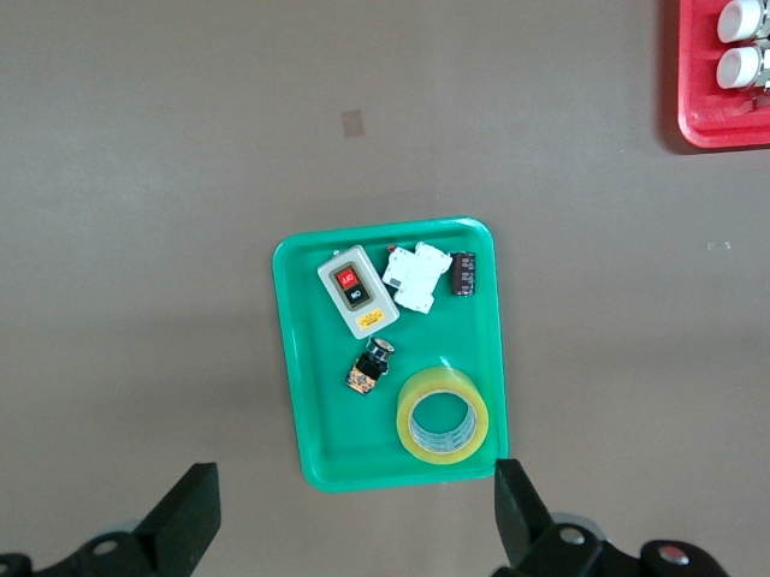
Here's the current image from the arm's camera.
Under 20 cm from my fingertips to the tape located at (445,447)? (Y/N) N
